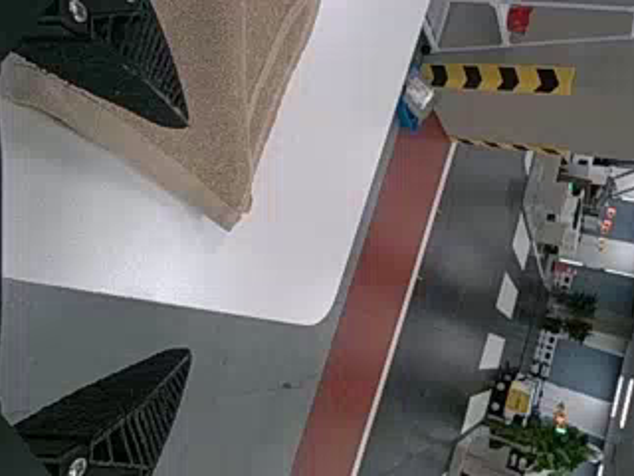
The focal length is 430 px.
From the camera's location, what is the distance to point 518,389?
746.9cm

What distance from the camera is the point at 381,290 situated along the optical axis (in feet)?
8.484

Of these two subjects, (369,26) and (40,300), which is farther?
(40,300)

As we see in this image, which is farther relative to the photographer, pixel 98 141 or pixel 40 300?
pixel 40 300

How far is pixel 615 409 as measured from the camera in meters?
11.011

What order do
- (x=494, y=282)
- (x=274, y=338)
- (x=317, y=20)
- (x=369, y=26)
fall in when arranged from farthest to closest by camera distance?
(x=494, y=282), (x=274, y=338), (x=369, y=26), (x=317, y=20)

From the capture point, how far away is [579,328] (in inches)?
492.08

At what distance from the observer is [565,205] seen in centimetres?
675.8

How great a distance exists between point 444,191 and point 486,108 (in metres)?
0.854

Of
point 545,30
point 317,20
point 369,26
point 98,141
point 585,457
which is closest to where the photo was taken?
point 98,141

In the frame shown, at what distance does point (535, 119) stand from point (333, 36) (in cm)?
231.8

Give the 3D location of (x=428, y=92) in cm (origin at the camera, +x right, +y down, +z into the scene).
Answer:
(58.2, -75.5, 217.4)

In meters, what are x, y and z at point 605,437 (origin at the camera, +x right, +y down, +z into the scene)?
(8.208, 5.692, 11.409)

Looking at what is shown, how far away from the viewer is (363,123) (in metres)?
0.471

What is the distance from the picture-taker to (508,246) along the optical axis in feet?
19.606

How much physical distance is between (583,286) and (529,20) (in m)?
12.862

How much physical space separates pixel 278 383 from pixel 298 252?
1589 mm

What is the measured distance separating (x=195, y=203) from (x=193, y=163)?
28 mm

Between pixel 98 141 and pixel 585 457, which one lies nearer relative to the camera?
pixel 98 141

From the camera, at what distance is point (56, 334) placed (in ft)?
3.457

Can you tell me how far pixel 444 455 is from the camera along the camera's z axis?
528.5cm

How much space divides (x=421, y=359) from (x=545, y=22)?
2650mm

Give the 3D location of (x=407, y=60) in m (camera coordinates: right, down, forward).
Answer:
(0.112, -0.220, 0.522)
